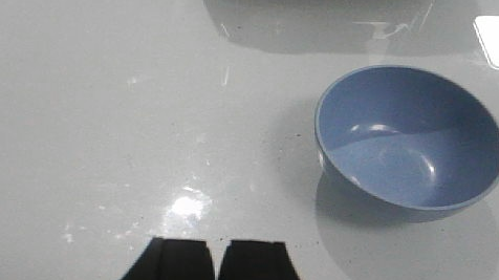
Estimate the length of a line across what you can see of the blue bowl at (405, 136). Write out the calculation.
Real size ≈ 13.5 cm
Opposite edges: (326, 90), (489, 189)
Apparent size = √((489 - 326)² + (189 - 90)²) = 191 px
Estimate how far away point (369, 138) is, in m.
0.44
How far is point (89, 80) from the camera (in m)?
0.48
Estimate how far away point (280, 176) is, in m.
0.42
